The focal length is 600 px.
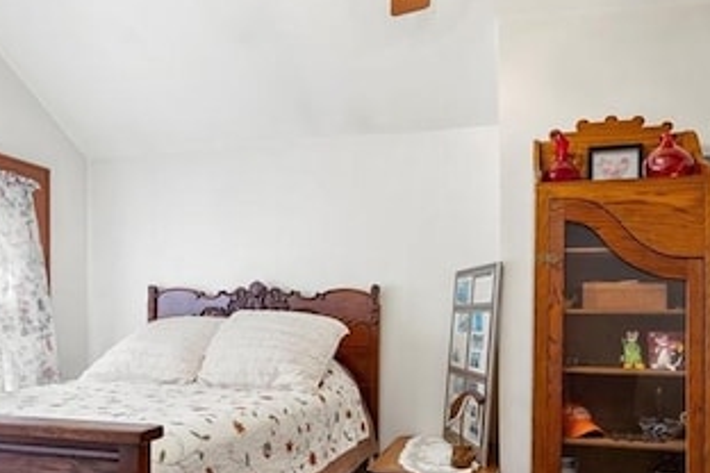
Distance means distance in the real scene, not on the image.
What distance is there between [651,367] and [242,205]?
2.53 m

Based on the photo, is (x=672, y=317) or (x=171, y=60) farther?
(x=171, y=60)

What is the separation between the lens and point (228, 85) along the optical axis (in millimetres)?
3493

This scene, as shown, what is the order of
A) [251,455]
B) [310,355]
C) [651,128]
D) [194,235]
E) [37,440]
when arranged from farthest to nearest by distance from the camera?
1. [194,235]
2. [310,355]
3. [651,128]
4. [251,455]
5. [37,440]

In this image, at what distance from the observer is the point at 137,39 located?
11.1 ft

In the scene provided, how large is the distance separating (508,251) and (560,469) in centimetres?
99

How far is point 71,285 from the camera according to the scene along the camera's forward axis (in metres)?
4.00

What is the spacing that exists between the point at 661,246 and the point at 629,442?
0.73 m

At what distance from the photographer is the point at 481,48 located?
305 cm

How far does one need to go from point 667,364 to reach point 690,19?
149 centimetres

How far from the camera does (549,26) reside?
281 centimetres

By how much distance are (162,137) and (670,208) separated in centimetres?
298

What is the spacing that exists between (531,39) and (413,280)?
1349mm

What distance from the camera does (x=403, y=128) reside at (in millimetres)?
3486

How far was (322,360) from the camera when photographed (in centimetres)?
301

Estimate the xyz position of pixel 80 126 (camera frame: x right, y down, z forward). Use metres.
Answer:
(-1.74, -0.68, 4.01)

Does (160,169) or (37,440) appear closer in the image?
(37,440)

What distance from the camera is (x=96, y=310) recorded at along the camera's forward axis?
409 centimetres

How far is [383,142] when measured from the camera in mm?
3553

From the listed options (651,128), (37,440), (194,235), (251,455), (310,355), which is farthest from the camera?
(194,235)

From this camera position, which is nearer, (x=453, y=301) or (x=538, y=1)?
(x=538, y=1)

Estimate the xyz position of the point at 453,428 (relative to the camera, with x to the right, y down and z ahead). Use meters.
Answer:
(0.51, 0.98, 2.95)

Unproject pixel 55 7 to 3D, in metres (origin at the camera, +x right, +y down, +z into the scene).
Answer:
(-1.53, -1.15, 3.31)
